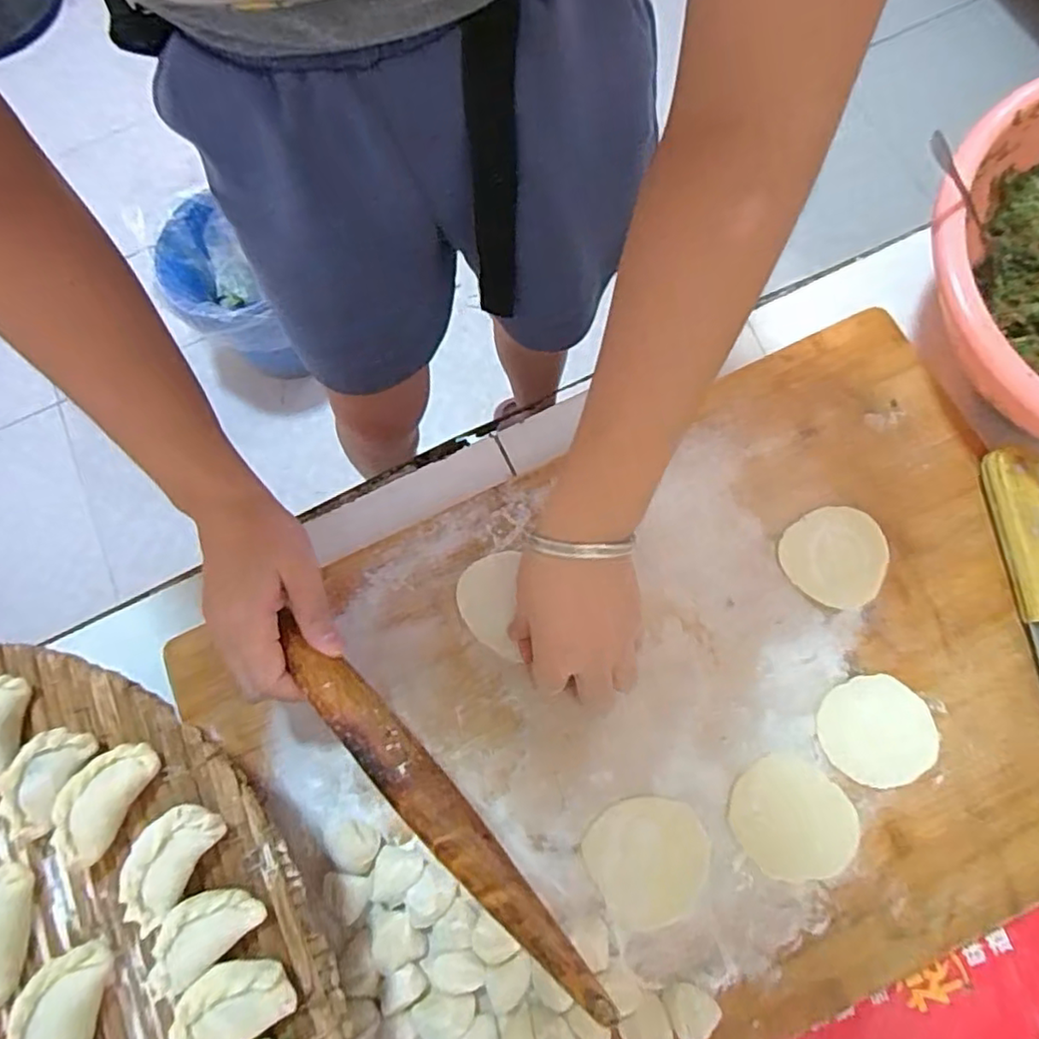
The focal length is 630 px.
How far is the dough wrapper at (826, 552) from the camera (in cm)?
41.3
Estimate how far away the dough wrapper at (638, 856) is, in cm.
38.0
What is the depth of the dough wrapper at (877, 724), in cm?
38.5
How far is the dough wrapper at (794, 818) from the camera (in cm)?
37.8
